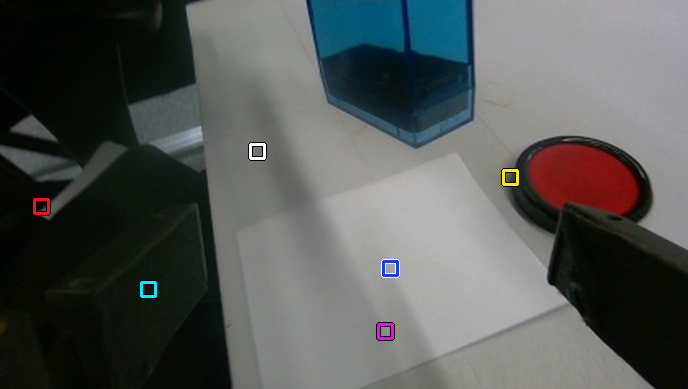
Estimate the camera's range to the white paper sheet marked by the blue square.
approximately 0.193 meters
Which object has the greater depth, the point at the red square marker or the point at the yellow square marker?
the point at the red square marker
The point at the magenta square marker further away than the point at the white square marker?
no
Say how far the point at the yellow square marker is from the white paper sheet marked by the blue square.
approximately 0.098 meters
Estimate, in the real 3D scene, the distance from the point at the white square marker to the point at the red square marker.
approximately 0.218 meters
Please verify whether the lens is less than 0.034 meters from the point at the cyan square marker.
no
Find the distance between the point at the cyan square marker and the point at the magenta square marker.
approximately 0.133 meters
